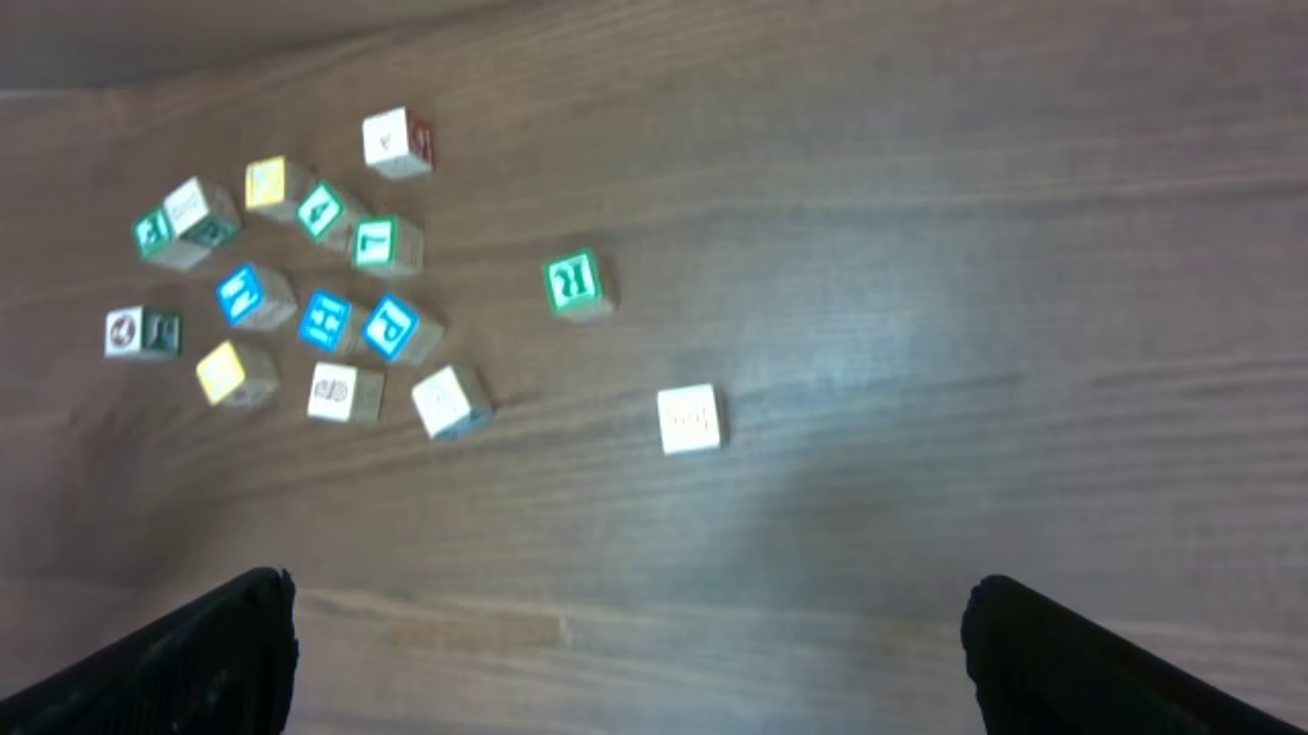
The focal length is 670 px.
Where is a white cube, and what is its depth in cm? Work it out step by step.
Position in the image: (687, 405)
Endpoints: (685, 386), (694, 449)
Size in the image = √((694 − 685)² + (449 − 386)²) = 64 px
True size ≈ 3.2 cm
Distance from the camera = focal length × true size / size in the image = 670 × 3.2 / 64 = 33.5 cm
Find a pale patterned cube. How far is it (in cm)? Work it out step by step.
Position in the image: (452, 401)
Endpoints: (435, 372), (466, 433)
Size in the image = √((466 − 435)² + (433 − 372)²) = 68 px
True size ≈ 3.9 cm
Distance from the camera = focal length × true size / size in the image = 670 × 3.9 / 68 = 38.4 cm
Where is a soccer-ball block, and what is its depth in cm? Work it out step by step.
Position in the image: (144, 329)
Endpoints: (143, 307), (143, 358)
Size in the image = 358 − 307 = 51 px
True size ≈ 3.5 cm
Distance from the camera = focal length × true size / size in the image = 670 × 3.5 / 51 = 46.0 cm
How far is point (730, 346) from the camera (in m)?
0.368
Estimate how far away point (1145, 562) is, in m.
0.307
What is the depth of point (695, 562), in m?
0.359
